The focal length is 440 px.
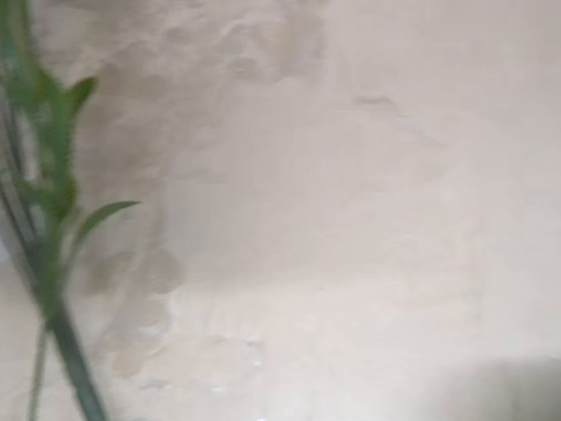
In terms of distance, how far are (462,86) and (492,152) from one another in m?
0.031

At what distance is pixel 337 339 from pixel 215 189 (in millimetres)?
85

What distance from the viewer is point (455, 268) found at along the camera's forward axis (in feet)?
0.692

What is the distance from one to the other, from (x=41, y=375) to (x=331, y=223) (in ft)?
0.494

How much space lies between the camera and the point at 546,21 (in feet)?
0.745

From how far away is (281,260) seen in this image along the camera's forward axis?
0.667ft

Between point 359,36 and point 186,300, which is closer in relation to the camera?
point 186,300

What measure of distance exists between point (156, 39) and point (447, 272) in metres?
0.169

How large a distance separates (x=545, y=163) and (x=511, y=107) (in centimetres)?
2.8

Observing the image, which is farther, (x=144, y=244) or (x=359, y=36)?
(x=359, y=36)

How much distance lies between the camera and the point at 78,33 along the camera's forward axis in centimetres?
20.4

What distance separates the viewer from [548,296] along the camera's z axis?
21.4 centimetres

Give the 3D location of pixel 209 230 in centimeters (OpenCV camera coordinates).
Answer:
(-3.5, 0.9, 20.1)

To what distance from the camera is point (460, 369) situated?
207 millimetres

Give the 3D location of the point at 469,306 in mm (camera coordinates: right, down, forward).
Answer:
(81, 41, 210)

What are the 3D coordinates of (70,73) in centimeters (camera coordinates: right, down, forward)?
(-10.3, -6.2, 20.2)

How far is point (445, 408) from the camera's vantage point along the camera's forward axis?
0.204m

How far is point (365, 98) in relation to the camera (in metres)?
0.215

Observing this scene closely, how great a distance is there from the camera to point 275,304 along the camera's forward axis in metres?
0.201

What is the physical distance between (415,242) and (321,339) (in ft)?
0.194
